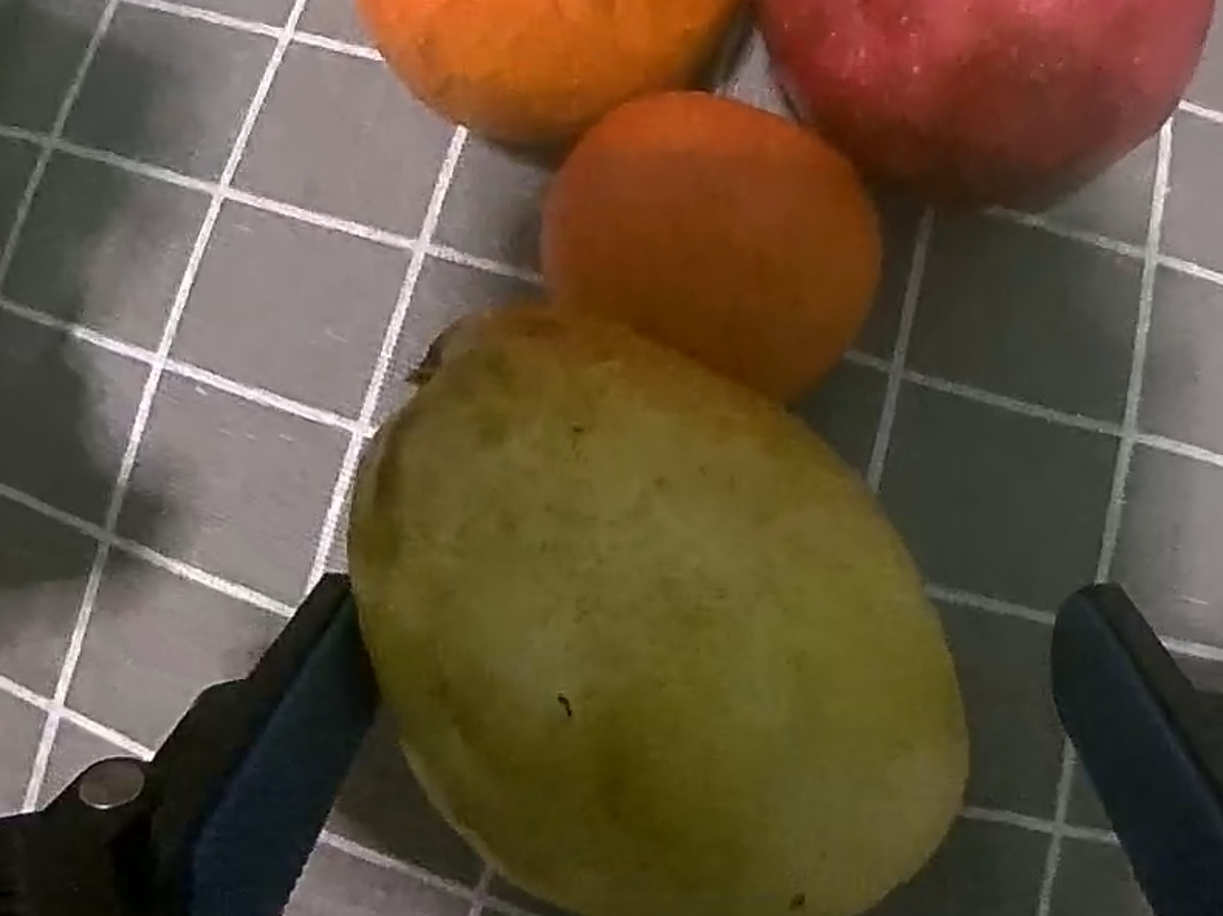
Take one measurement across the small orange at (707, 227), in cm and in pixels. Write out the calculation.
Physical span ~ 4.4 cm
Edge pixels: (564, 165), (872, 298)
Apparent span = sqrt((872 - 564)**2 + (298 - 165)**2) = 335 px
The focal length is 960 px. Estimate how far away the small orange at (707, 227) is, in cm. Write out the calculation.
Depth = focal length * physical span / apparent span = 960 * 4.4 / 335 = 12.6 cm
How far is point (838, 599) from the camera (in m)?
0.084
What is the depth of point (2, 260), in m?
0.144
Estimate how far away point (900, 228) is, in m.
0.156
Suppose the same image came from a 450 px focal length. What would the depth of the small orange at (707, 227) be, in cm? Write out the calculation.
Depth = focal length * physical span / apparent span = 450 * 4.4 / 335 = 5.9 cm
